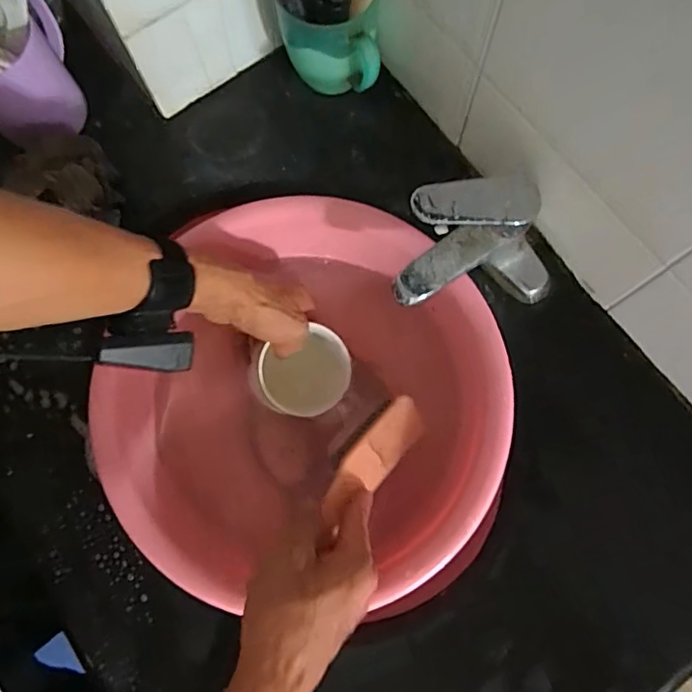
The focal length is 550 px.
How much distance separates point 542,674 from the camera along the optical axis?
15.89 inches

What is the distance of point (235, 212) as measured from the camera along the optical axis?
0.501 metres

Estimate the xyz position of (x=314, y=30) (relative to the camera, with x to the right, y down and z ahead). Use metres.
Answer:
(-0.025, -0.253, 0.445)

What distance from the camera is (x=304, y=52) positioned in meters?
0.471

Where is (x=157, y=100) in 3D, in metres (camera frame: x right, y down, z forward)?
(-0.174, -0.227, 0.513)

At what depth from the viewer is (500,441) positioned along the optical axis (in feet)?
1.487

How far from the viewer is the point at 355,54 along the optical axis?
465 mm

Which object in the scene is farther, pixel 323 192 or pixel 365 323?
pixel 365 323

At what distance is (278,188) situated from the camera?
0.514 metres

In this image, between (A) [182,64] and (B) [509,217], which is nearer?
(B) [509,217]

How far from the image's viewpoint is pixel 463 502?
0.447 meters

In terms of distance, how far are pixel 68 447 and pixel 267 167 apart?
303mm

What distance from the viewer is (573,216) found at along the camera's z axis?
0.458 m

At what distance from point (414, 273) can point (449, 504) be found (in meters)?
0.191

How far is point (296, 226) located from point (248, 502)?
0.267 m

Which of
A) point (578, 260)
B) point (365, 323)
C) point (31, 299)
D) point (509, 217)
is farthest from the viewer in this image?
point (365, 323)

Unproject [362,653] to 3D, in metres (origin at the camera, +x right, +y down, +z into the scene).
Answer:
(0.013, 0.236, 0.424)

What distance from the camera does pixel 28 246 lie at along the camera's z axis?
29.6 centimetres

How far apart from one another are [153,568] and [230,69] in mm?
454

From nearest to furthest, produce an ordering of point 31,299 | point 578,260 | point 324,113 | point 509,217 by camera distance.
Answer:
1. point 31,299
2. point 509,217
3. point 578,260
4. point 324,113

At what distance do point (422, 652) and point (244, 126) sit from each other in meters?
0.481

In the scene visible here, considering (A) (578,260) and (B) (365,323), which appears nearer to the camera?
(A) (578,260)

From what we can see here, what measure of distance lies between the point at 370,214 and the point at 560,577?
1.228 ft
